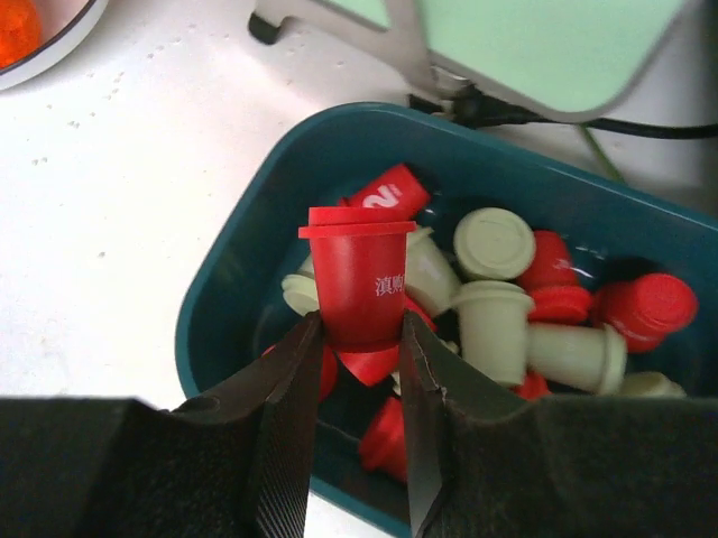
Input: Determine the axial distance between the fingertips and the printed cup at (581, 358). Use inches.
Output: approx. 0.6 inches
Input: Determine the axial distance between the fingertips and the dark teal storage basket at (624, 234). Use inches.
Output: approx. 2.5 inches
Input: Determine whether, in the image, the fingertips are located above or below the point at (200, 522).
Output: above
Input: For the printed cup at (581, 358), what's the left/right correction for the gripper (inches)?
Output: right: 4.1 inches
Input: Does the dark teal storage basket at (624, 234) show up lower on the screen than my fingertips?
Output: no
